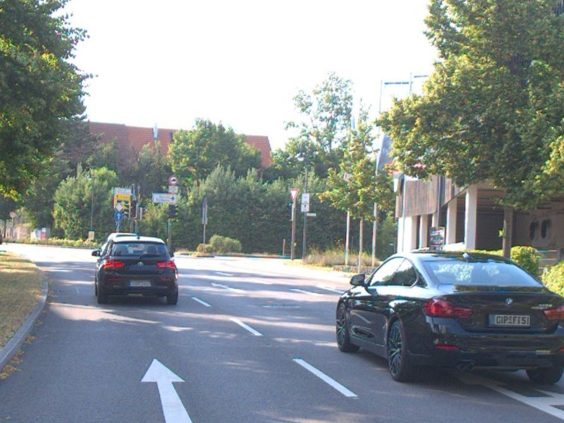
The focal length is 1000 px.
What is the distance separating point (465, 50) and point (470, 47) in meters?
0.12

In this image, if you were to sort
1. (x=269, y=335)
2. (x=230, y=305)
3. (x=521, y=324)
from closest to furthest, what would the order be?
(x=521, y=324)
(x=269, y=335)
(x=230, y=305)

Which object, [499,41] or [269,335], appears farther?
[499,41]

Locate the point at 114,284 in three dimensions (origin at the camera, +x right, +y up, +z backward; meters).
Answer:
(-3.54, -1.46, -20.79)

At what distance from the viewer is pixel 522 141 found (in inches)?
904

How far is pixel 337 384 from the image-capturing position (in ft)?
34.7

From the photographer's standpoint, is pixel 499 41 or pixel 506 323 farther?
pixel 499 41

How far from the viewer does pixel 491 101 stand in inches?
943

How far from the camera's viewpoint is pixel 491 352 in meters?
9.98

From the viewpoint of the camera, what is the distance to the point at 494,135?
23826mm

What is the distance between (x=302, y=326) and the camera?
56.9ft

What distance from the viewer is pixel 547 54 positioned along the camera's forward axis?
80.3 feet

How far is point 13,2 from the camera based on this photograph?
731 inches

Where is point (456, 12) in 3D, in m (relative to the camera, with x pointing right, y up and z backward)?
(4.15, 4.53, -24.45)

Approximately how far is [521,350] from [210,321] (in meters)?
8.65

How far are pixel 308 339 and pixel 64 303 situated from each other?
7.78 m

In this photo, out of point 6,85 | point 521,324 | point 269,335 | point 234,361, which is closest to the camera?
point 521,324

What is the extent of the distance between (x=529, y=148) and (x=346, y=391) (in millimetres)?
13677

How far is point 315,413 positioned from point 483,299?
226 centimetres

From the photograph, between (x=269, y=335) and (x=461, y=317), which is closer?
(x=461, y=317)

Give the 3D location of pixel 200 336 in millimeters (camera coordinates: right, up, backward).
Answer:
(-1253, -1825, -15281)

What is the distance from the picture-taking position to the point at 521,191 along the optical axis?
75.2ft

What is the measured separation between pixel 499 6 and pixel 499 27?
0.48 metres
